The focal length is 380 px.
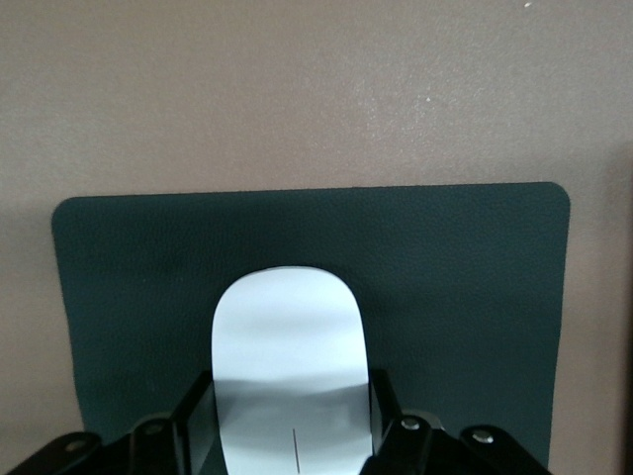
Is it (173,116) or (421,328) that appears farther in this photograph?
(421,328)

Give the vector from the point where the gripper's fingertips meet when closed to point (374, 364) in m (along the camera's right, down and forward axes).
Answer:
(0.034, -0.009, 0.001)

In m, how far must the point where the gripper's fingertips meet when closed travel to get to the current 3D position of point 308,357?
0.023

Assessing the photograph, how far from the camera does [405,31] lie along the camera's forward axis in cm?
14.2

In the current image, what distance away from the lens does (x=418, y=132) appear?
0.149m

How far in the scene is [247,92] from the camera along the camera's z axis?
143 millimetres

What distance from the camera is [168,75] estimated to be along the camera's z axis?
0.460 feet

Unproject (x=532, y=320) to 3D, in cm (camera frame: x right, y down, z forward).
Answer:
(9.3, 3.4, 16.6)

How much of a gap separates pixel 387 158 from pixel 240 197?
0.059 metres

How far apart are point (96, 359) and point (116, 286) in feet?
0.109

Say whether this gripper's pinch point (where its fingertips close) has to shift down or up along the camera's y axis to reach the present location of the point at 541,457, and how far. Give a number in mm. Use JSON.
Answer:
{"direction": "down", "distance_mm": 40}

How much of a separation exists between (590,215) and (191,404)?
17.4 cm

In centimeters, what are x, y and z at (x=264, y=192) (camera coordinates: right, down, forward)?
(-2.1, -1.9, 15.0)

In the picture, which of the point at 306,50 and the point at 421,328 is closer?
the point at 306,50

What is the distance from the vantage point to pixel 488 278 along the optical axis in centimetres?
16.2

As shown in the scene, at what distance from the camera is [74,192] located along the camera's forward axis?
146 mm

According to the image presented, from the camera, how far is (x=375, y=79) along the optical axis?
0.475 ft

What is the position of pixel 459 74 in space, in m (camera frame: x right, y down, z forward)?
(0.054, -0.064, 0.146)

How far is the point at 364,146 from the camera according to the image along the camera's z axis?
149 mm

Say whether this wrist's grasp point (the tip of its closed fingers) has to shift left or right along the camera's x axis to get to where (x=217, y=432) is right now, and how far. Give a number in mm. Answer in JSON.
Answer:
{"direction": "left", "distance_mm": 31}

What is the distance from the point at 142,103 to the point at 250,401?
0.121m

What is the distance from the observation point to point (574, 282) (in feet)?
0.541

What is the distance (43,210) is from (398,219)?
0.454 feet

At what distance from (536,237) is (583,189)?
27mm
